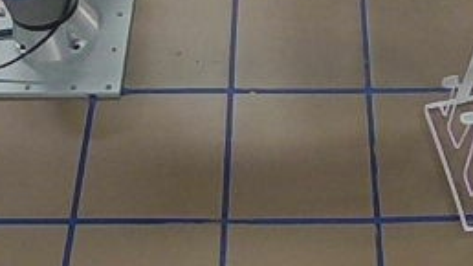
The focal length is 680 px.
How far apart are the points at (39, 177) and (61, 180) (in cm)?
3.7
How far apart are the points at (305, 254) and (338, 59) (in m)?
0.368
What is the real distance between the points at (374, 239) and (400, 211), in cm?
6.2
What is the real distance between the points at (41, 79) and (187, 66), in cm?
25.5
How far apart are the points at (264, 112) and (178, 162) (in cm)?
16.8
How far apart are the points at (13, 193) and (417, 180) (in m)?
0.650
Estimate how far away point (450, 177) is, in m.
1.094
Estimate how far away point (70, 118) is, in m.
1.157
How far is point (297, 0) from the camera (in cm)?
128.0
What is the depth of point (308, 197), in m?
1.085
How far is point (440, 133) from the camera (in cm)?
112.8
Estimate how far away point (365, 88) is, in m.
1.183
